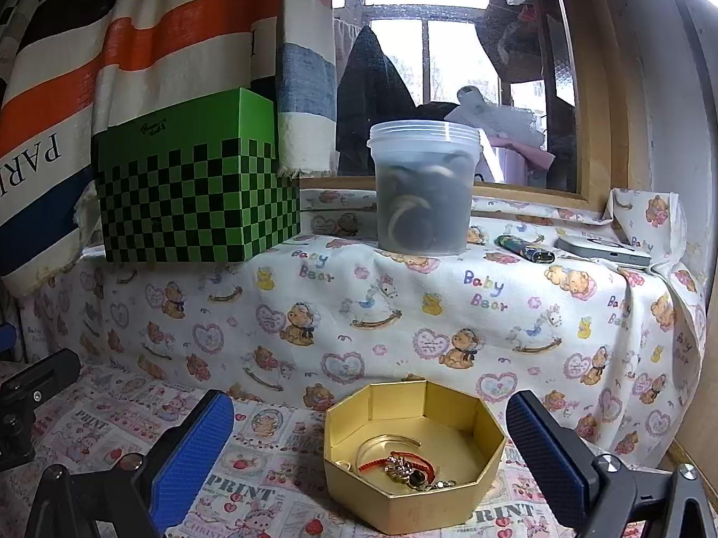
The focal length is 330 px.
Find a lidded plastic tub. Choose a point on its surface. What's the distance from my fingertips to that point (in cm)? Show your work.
Where the fingertips would meet: at (373, 387), depth ≈ 12.9 cm
Lidded plastic tub: at (424, 189), depth ≈ 23.3 cm
Forward = object depth - fingertip depth = 23.3 - 12.9 = 10.4 cm
Right of the fingertips ≈ 3.9 cm
Down from the fingertips ≈ -11.7 cm
Straight-line distance = sqrt(forward^2 + right^2 + down^2) = sqrt(10.4^2 + 3.9^2 + (-11.7)^2) = 16.1 cm
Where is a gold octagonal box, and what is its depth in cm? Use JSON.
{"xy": [483, 477], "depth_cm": 16.1}
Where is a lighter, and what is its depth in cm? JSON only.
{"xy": [523, 250], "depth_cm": 25.2}
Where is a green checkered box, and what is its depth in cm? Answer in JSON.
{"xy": [195, 205], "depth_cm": 21.7}
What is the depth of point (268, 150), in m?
0.245
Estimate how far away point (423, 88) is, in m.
1.261
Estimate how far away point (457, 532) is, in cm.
15.6
